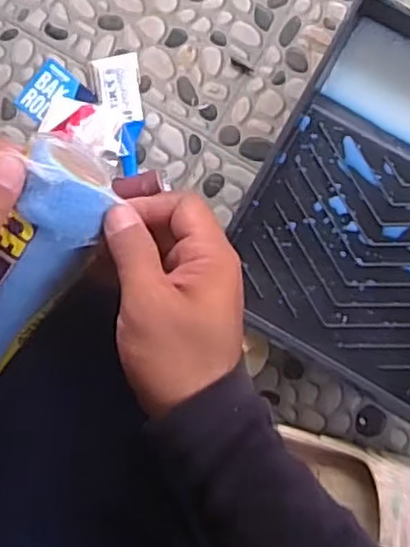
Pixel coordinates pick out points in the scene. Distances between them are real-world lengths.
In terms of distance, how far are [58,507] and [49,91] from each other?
1.666 feet

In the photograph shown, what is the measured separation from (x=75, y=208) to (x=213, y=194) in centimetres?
42.6

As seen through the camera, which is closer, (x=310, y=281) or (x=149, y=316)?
(x=149, y=316)

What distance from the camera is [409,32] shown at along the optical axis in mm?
712

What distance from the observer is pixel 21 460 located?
454 millimetres

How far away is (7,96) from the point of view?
80.9cm

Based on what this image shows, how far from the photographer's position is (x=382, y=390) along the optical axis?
2.362 feet

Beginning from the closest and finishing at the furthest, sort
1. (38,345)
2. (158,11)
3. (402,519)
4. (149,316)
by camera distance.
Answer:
(149,316), (38,345), (402,519), (158,11)

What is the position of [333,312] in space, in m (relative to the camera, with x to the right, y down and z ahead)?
(0.138, 0.040, 0.737)

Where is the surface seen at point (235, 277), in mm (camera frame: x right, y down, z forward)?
(17, 1, 374)

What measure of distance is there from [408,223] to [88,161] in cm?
44.5

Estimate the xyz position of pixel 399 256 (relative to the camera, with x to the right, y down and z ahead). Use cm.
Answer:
(20.9, -1.9, 72.7)

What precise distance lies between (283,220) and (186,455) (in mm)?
419

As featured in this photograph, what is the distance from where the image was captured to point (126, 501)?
46.1 cm

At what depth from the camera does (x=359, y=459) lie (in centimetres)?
73.4

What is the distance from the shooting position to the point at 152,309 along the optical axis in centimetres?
34.9

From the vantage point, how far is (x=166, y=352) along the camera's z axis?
350 mm

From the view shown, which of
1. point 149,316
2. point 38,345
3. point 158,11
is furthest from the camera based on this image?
point 158,11

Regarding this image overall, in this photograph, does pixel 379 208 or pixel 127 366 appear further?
pixel 379 208

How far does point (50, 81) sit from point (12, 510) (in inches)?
20.18

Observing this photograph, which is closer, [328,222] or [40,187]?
[40,187]

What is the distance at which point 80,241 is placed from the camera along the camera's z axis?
383 mm

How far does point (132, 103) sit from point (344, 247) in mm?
292
